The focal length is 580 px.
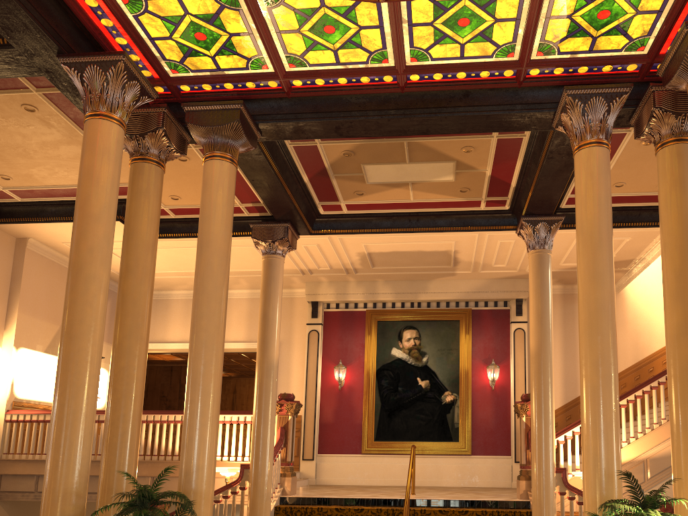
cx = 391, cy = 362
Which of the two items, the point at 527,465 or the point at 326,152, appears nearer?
the point at 326,152

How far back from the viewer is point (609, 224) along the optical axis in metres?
5.77

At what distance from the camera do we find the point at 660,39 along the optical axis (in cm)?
551

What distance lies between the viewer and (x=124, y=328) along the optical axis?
600 cm

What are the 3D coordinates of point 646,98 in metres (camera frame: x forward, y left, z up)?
(5.92, -2.56, 2.67)

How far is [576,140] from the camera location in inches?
235

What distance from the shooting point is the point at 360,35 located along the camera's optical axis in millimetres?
5553

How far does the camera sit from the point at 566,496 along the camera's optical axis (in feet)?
31.7

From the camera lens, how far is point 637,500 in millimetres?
4671

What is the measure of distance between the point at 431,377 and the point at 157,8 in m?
9.76

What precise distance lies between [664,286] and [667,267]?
18cm

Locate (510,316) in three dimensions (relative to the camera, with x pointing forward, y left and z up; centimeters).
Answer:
(1387, -286, 109)

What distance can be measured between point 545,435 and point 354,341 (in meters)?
6.57

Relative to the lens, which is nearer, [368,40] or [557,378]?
[368,40]

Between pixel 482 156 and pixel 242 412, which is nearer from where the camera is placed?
pixel 482 156

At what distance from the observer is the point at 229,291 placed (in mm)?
14810

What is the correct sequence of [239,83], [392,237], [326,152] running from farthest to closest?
[392,237], [326,152], [239,83]

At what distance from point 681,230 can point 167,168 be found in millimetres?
6692

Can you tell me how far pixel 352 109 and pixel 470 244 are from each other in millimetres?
5427

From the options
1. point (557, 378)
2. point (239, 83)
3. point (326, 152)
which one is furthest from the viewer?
point (557, 378)

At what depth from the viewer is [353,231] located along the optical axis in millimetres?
9800

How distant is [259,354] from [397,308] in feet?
18.2

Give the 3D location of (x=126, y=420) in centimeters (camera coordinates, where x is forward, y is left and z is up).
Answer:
(588, 264, -59)
